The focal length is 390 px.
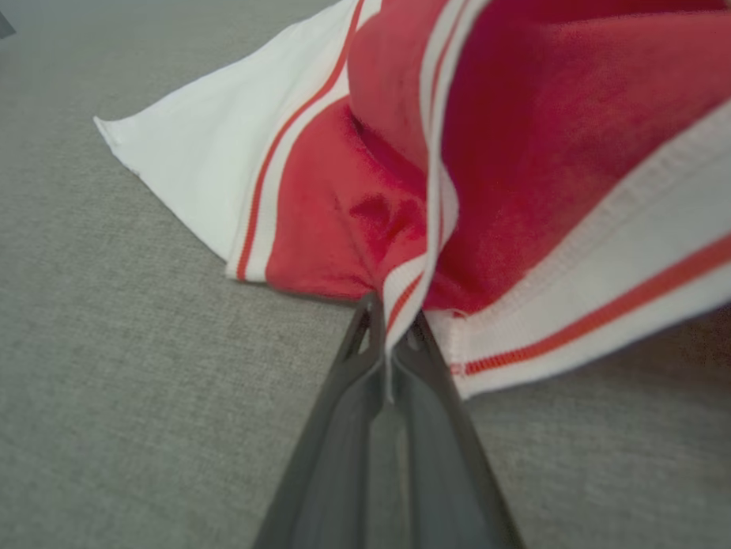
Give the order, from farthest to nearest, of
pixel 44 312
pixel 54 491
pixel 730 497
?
pixel 44 312 → pixel 54 491 → pixel 730 497

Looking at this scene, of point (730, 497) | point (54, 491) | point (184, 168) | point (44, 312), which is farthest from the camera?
point (184, 168)

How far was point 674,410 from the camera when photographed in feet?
0.28

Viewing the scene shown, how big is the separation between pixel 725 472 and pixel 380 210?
0.10 meters

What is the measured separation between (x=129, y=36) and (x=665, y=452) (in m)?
0.40

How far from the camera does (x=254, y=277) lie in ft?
0.41

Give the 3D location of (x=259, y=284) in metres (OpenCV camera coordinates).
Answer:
(-0.034, 0.003, 0.126)

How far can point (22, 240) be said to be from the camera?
0.541 feet

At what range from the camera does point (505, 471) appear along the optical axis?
0.09 metres

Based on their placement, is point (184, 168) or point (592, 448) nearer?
point (592, 448)

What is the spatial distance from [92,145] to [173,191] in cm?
7.9

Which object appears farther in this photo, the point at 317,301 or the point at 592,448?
the point at 317,301

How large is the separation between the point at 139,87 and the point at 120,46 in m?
0.10

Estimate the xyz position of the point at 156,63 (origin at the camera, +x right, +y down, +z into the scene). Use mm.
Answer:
(-134, -136, 249)

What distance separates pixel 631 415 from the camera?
0.09m

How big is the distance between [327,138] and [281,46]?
12.6cm

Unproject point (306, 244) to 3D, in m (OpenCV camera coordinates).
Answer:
(-0.017, -0.009, 0.115)

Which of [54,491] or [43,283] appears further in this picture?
[43,283]

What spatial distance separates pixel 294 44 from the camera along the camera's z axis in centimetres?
19.9

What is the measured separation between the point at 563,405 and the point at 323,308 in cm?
6.8

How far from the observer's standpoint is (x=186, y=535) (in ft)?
0.31

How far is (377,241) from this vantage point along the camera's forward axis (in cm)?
10.2

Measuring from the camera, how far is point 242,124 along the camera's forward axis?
168mm
